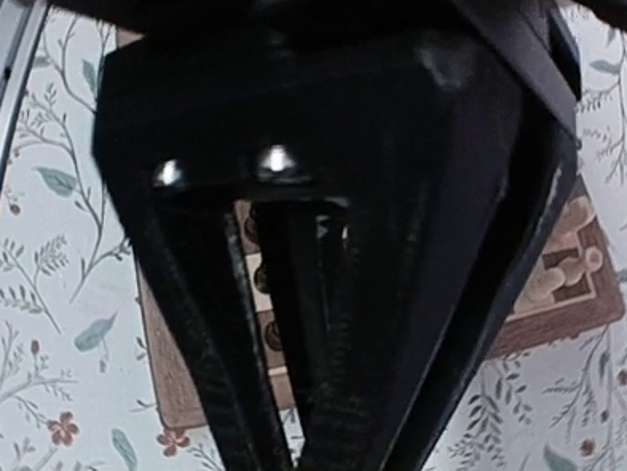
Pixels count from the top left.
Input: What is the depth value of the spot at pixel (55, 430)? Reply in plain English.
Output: Relative to the camera, the spot at pixel (55, 430) sits at a depth of 26.4 cm.
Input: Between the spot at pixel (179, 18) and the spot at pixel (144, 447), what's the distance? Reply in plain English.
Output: As the crow flies, the spot at pixel (179, 18) to the spot at pixel (144, 447) is 25.9 cm.
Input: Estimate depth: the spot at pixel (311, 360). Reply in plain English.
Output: In camera coordinates, the spot at pixel (311, 360) has a depth of 10.1 cm.
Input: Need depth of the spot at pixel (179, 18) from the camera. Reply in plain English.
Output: From the lens, the spot at pixel (179, 18) is about 6.6 cm away.
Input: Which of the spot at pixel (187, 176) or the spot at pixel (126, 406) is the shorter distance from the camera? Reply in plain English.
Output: The nearer to the camera, of the spot at pixel (187, 176) and the spot at pixel (126, 406), is the spot at pixel (187, 176).
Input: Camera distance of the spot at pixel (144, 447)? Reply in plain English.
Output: Looking through the camera, the spot at pixel (144, 447) is about 26.9 cm away.
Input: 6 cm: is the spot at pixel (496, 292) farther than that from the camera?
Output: yes
